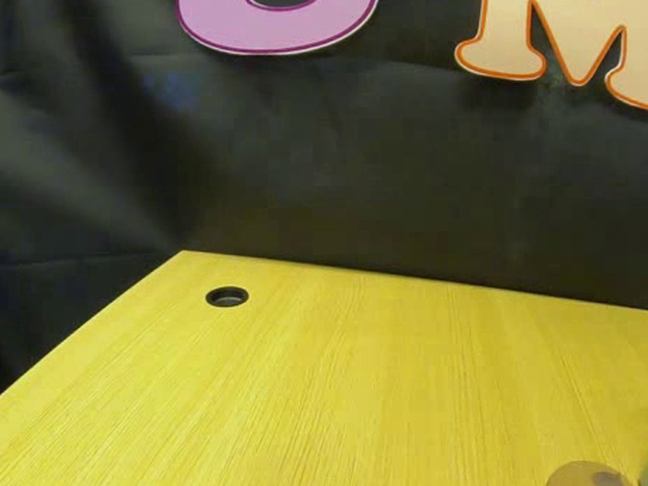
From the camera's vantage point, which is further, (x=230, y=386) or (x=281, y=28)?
(x=281, y=28)

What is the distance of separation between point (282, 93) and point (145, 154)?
23.7 centimetres

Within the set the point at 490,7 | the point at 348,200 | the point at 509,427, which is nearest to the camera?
the point at 509,427

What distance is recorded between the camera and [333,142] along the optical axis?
60.9 centimetres

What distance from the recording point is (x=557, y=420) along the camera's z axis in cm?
36.1

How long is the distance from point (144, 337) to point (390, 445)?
30.3 centimetres

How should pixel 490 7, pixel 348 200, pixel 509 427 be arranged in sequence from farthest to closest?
pixel 348 200, pixel 490 7, pixel 509 427

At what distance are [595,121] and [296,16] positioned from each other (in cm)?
43.0

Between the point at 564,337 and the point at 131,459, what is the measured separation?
526mm

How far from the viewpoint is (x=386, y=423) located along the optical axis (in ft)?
1.18

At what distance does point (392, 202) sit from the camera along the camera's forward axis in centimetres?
63.3

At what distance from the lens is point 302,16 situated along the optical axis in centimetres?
53.0

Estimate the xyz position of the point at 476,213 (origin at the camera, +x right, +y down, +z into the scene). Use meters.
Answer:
(0.216, -0.053, 0.619)

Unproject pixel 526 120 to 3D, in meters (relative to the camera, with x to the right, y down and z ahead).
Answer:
(0.265, -0.198, 0.549)

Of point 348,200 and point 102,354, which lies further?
point 348,200

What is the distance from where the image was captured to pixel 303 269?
67.9 cm

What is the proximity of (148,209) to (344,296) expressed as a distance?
35.0cm

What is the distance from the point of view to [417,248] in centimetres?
65.8

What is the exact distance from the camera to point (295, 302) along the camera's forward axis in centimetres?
57.5

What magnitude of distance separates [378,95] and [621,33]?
0.36 m

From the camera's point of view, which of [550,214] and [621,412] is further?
[550,214]

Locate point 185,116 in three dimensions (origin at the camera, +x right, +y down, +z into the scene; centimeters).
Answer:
(-20.2, -21.6, 61.9)

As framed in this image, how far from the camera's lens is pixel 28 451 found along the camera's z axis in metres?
0.28
